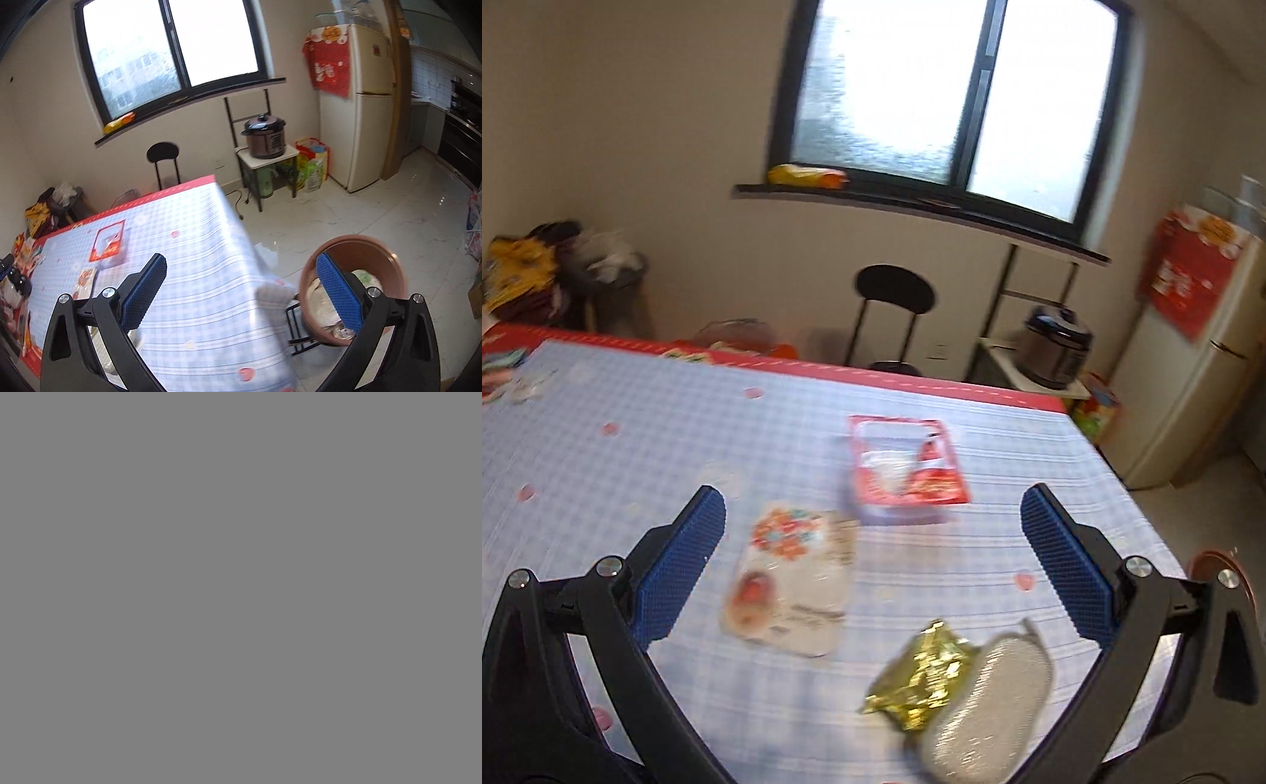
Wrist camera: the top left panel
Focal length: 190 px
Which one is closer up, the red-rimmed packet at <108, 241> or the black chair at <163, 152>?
The red-rimmed packet
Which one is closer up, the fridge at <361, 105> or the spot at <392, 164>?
The fridge at <361, 105>
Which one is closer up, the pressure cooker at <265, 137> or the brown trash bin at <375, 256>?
The brown trash bin
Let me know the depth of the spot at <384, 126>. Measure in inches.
42.3 in
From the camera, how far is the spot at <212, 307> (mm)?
298 mm
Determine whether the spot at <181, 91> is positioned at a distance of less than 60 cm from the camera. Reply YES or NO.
NO
